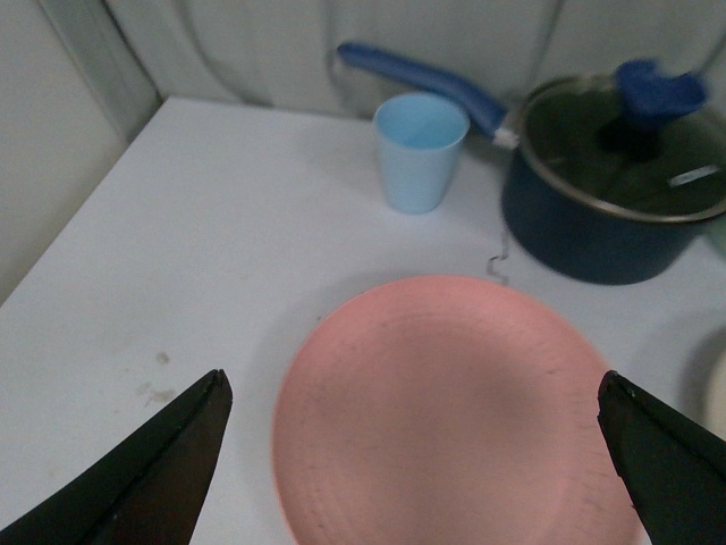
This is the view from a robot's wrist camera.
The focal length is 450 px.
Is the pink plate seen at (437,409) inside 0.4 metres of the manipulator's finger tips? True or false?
true
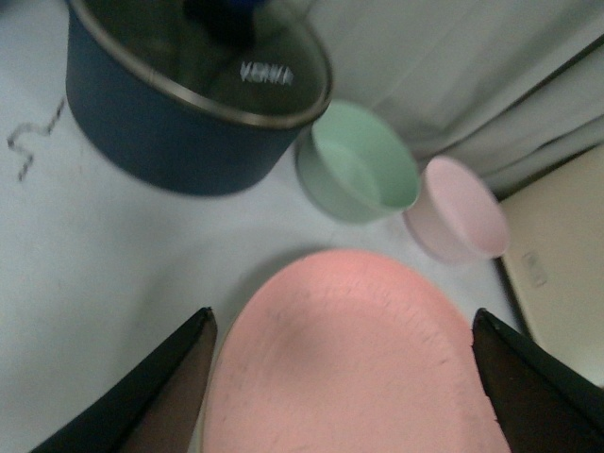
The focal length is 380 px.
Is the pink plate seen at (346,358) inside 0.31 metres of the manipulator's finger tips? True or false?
true
